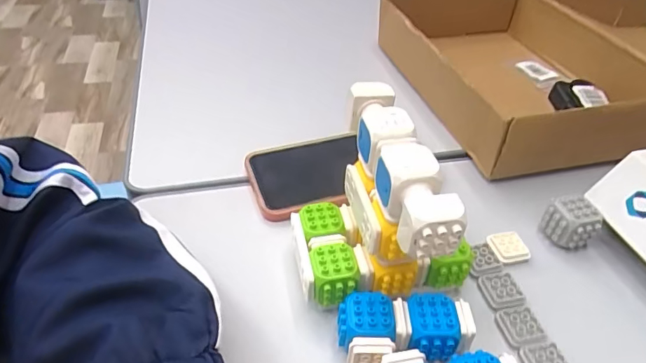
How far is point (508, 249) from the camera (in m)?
0.366
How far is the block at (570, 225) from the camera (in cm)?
37.7
